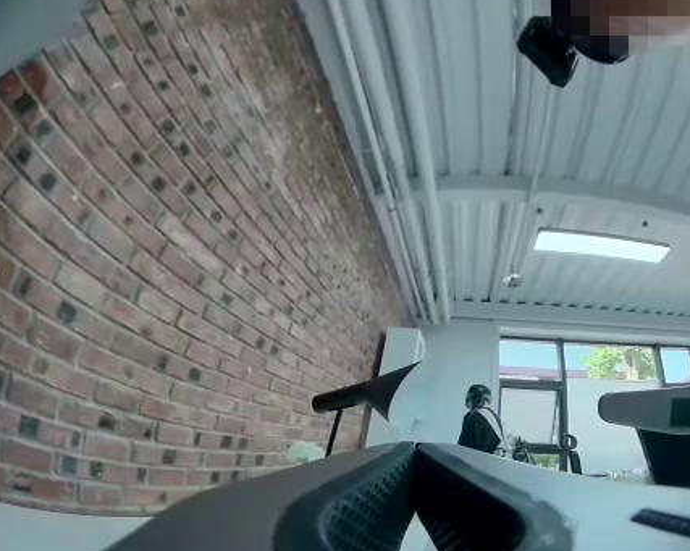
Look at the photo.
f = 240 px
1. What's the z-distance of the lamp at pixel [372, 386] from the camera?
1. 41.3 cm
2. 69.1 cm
1.
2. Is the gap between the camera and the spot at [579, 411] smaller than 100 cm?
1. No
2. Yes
1.
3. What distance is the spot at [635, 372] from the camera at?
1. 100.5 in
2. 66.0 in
2.
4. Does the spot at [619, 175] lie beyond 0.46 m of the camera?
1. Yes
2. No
1.
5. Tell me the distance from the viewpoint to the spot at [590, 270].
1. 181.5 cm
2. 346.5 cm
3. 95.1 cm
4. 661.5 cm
1.
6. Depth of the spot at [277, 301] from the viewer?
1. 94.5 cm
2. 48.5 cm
1.
